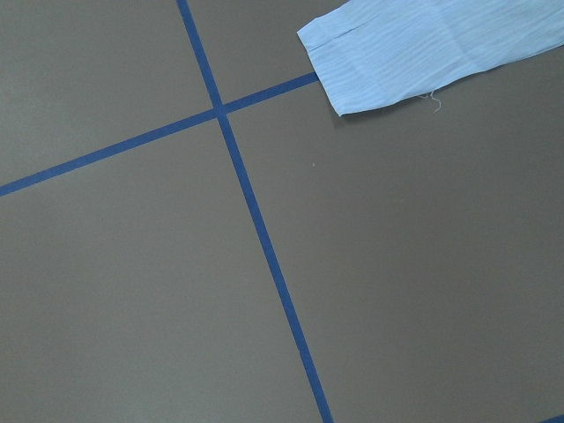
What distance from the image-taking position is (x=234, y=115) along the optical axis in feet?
1.360

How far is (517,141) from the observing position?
1.317ft

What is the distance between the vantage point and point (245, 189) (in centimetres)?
41.3

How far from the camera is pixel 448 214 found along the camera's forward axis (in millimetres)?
404

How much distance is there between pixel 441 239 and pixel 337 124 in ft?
0.504

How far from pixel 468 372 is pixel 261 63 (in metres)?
0.368

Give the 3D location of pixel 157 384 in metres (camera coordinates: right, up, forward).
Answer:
(-0.126, -0.173, 0.414)

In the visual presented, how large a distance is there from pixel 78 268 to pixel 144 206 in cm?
9.3

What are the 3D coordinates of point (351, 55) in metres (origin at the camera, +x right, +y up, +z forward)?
(0.068, 0.158, 0.409)

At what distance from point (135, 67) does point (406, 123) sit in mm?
281

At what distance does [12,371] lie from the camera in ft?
1.382

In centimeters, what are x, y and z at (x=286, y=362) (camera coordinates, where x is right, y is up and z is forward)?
(0.4, -14.8, 40.8)

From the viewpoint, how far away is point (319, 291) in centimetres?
40.8

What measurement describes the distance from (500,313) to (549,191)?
0.421 feet

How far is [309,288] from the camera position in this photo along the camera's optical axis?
409 mm

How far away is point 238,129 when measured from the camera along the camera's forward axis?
41.4 cm

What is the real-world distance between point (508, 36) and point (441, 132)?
11.5 centimetres

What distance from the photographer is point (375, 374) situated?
0.404 m
